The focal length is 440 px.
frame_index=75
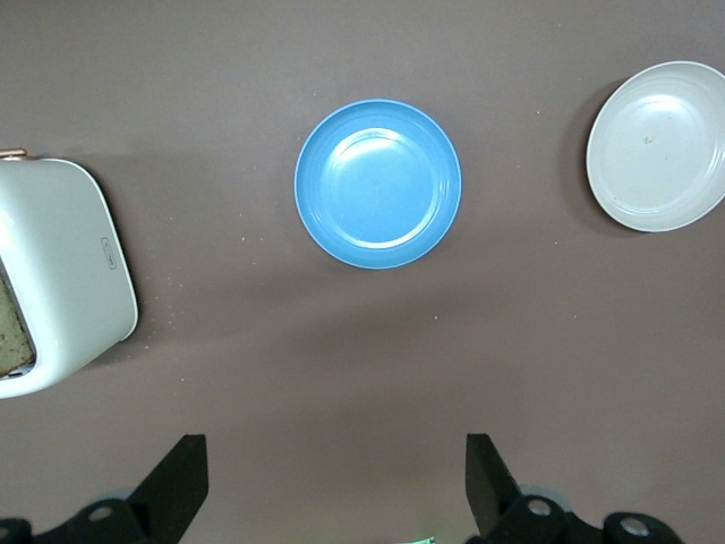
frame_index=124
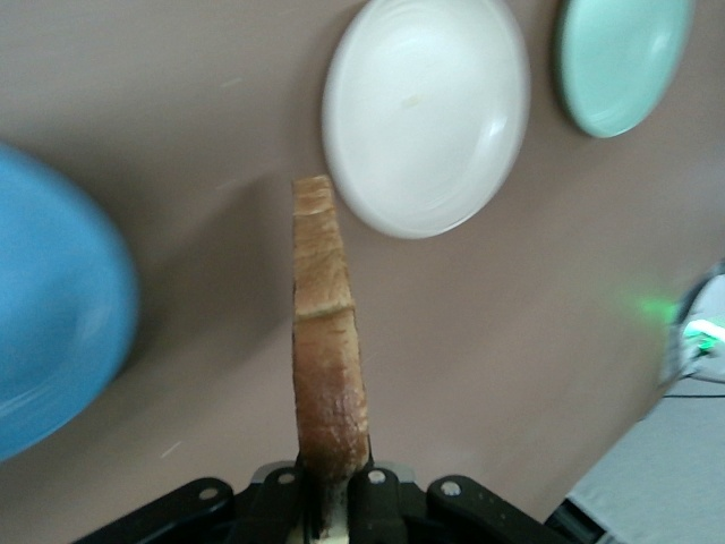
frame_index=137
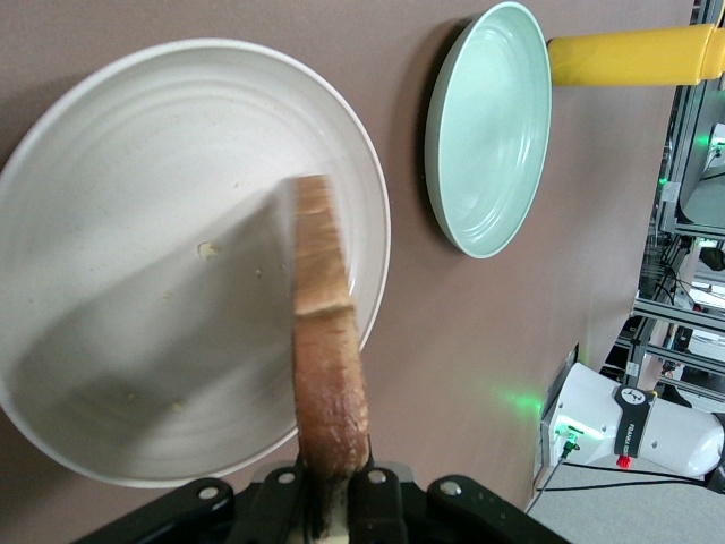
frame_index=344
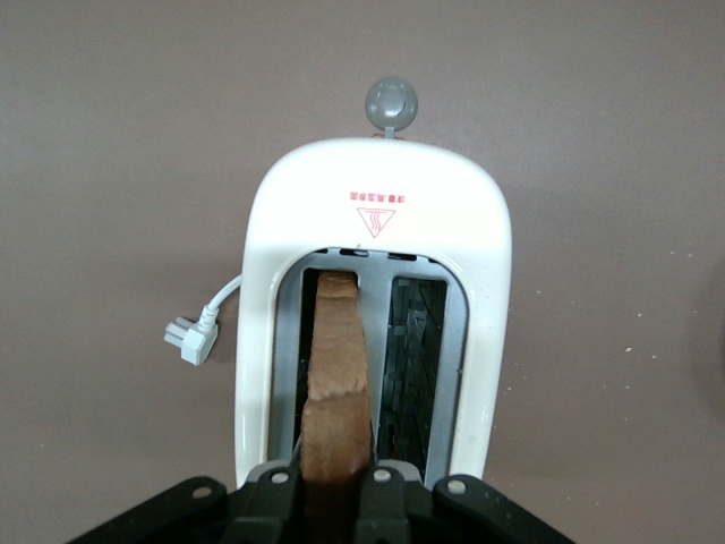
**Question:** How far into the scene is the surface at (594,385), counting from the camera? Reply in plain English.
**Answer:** Close to 37.0 centimeters.

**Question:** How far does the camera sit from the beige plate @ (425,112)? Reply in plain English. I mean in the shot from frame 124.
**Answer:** About 36.7 centimeters from the camera.

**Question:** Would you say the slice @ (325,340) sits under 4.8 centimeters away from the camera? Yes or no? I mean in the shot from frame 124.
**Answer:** no

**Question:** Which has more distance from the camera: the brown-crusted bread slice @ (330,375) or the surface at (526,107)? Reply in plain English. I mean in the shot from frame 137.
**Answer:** The surface at (526,107), it's more distant.

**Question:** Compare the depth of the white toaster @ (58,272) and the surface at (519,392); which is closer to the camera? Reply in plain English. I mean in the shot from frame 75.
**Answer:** The nearer one is the white toaster @ (58,272).

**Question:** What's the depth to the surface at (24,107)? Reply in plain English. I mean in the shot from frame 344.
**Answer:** About 34.7 centimeters.

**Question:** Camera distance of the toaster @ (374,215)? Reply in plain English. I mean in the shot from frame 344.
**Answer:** 19.2 centimeters from the camera.

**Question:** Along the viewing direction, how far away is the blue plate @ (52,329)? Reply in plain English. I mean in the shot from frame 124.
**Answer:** It's roughly 27.4 centimeters from the lens.

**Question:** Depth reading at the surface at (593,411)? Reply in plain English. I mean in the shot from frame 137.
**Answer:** Approximately 79.8 centimeters.

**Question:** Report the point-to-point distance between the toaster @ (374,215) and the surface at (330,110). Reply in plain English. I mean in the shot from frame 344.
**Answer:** I'd say 18.4 centimeters.

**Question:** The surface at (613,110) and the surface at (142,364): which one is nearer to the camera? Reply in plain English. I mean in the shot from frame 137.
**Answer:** the surface at (142,364)

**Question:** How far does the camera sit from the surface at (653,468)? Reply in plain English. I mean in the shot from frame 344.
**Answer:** It's about 38.0 centimeters away.

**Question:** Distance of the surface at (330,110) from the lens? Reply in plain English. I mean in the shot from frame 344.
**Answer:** 34.1 centimeters, roughly.

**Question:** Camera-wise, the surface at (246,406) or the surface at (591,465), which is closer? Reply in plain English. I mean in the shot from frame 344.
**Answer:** The surface at (246,406) is closer.

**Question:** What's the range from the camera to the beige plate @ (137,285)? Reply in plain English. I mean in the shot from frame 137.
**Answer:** It's about 17.8 centimeters away.

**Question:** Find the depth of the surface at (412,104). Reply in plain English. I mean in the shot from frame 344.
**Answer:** 20.5 centimeters, roughly.

